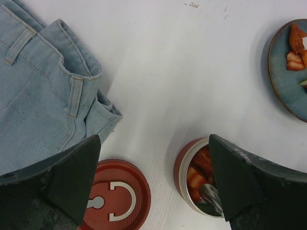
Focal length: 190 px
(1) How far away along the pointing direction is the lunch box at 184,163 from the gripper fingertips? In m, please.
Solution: 0.035 meters
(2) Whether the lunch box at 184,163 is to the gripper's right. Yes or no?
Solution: Yes
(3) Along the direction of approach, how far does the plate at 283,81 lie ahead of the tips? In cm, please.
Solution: 19.7 centimeters
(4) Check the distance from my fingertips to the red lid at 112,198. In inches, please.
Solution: 6.5 inches
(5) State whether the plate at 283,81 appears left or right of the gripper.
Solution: Right
